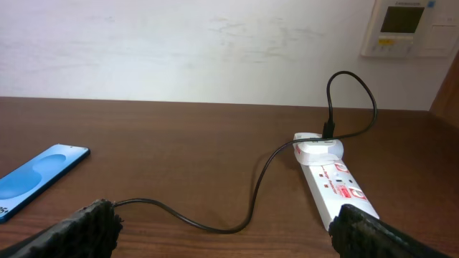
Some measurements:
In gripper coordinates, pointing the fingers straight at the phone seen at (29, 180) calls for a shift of 11.4 inches to the left and 5.4 inches down.
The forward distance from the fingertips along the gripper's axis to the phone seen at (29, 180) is 7.9 inches.
